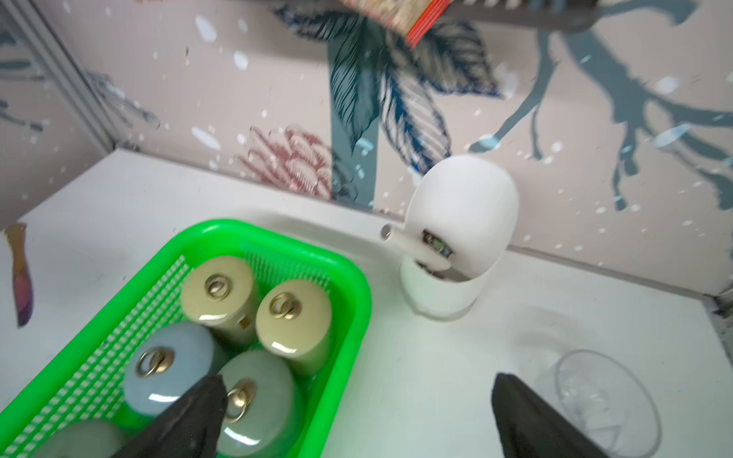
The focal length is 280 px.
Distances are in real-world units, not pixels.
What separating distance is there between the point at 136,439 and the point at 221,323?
0.255m

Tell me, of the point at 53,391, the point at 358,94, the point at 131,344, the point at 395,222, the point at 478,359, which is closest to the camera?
the point at 53,391

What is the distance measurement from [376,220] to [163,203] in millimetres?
398

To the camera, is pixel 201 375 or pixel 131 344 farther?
pixel 131 344

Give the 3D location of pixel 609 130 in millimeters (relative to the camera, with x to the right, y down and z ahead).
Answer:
(313, -119, 376)

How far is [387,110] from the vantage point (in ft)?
1.436

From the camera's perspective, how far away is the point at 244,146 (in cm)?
55.6

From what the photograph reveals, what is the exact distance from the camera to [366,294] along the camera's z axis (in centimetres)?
30.5

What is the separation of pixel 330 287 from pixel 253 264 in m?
0.119

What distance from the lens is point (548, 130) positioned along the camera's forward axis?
39.6cm

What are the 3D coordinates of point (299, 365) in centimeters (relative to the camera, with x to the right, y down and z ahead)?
(-7.2, 13.6, 30.0)

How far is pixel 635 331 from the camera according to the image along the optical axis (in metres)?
0.403

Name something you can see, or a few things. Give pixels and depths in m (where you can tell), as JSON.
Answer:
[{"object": "clear glass", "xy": [606, 405]}, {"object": "white holder", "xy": [463, 206], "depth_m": 0.347}]

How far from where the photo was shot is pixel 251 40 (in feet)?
1.399

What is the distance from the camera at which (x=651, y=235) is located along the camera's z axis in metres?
0.451

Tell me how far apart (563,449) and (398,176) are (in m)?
0.457

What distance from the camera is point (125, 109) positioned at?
1.921ft

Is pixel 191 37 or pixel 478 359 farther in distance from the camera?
pixel 191 37
